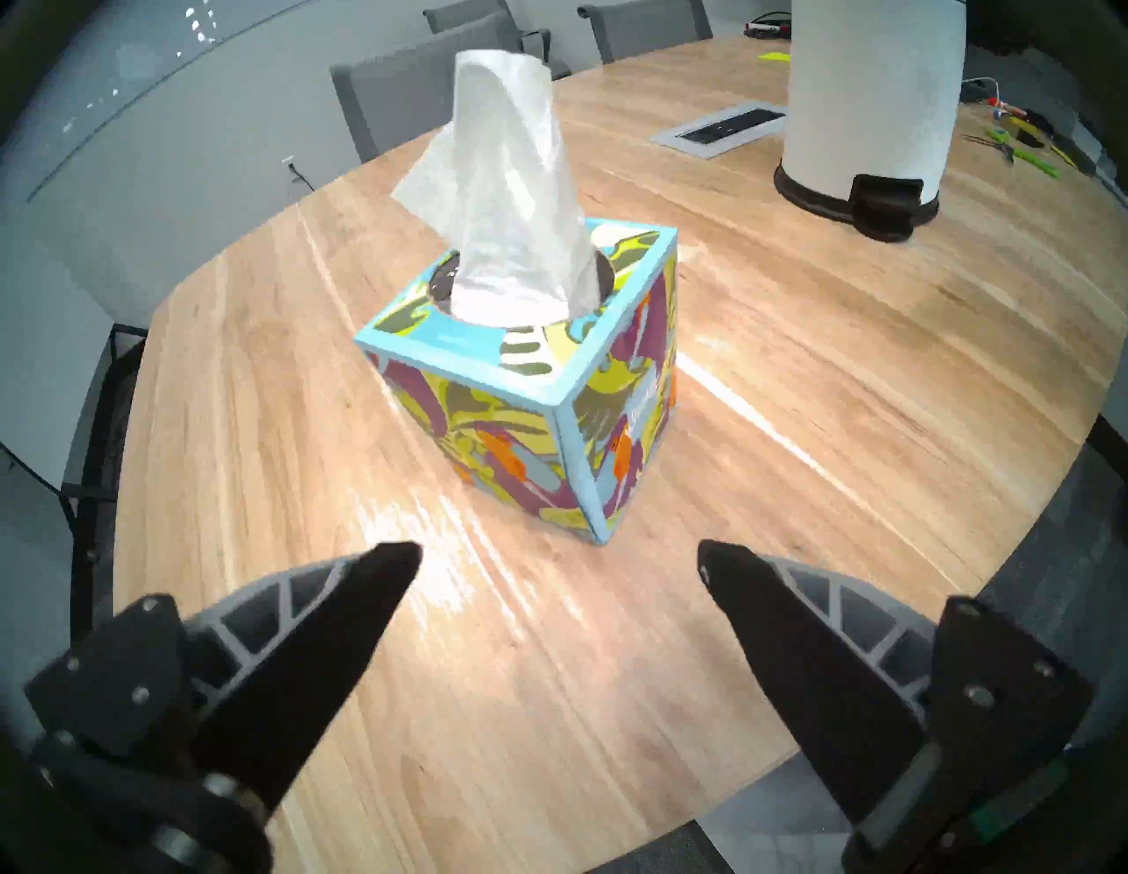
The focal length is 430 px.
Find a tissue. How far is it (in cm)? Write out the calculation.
Location: (506, 183)
Edge pixels: (456, 56), (526, 325)
Size in the image = √((526 - 456)² + (325 - 56)²) = 278 px
Real size ≈ 9.3 cm
Depth = focal length · real size / size in the image = 430 · 9.3 / 278 = 14.4 cm
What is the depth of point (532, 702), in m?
0.203
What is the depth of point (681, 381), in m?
0.302
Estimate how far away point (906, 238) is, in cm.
34.8
